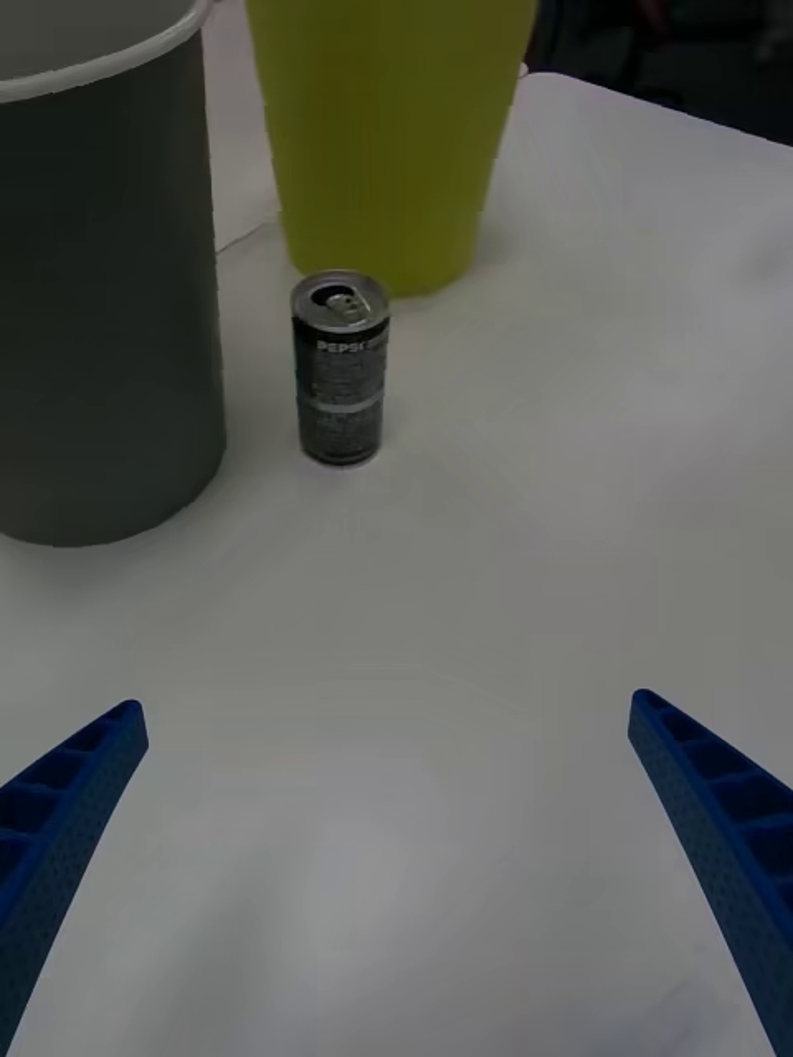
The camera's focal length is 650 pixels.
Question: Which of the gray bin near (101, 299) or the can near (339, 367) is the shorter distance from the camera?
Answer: The gray bin

